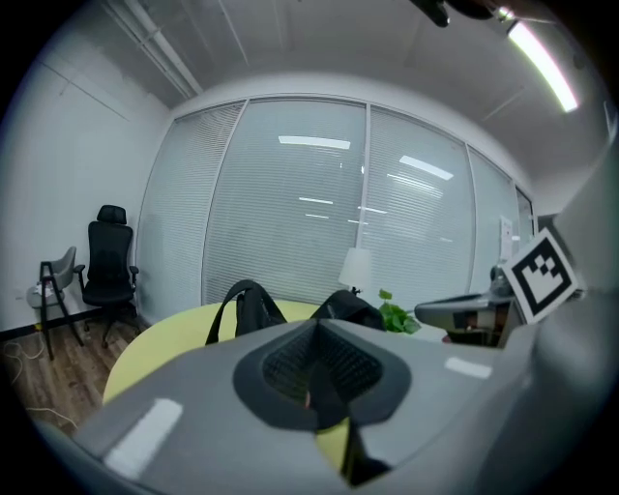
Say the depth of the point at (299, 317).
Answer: 71.7 cm
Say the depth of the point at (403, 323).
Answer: 42.9 cm
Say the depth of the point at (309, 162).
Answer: 94.8 cm
